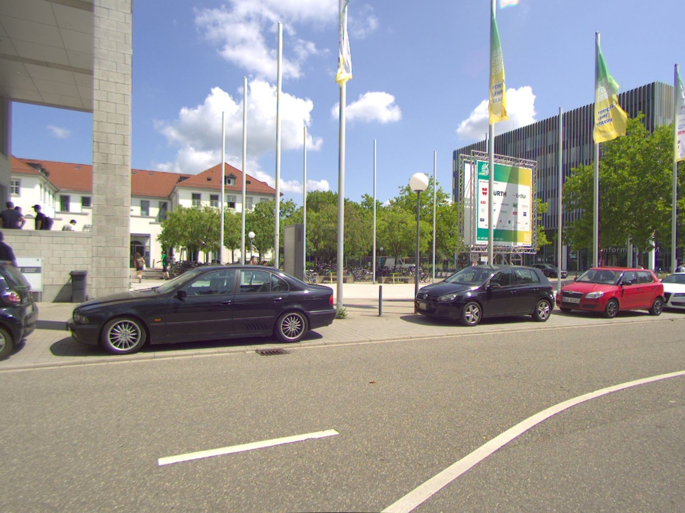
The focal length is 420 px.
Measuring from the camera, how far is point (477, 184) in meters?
15.6

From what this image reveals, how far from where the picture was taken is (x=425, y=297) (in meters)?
10.8

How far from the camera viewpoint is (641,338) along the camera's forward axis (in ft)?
28.6

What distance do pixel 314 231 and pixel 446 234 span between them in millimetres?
20941

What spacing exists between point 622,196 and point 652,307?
17.9m

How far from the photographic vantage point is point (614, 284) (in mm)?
13076

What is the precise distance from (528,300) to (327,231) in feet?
74.8

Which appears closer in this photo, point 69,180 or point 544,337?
point 544,337

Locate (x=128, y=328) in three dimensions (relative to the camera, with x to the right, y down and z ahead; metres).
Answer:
(-3.41, 1.11, 6.71)

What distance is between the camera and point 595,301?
41.9ft

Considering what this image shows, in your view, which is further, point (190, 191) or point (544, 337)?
point (190, 191)

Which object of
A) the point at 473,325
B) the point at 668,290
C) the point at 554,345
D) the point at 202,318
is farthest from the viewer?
the point at 668,290

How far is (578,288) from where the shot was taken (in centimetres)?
1303

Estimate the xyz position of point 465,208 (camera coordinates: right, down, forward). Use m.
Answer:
(4.69, -1.77, 16.19)

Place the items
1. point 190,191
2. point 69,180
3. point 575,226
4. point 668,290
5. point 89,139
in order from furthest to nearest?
point 69,180, point 190,191, point 575,226, point 668,290, point 89,139

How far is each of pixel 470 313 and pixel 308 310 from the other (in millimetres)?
4581

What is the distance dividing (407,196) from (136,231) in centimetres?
3187

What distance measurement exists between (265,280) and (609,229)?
30.3 meters

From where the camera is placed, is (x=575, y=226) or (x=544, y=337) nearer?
(x=544, y=337)

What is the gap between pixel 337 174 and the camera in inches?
438

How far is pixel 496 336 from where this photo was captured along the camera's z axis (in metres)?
8.91

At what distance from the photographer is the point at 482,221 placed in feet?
51.6

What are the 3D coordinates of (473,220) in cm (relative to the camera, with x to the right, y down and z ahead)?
(483, -126, 1560)
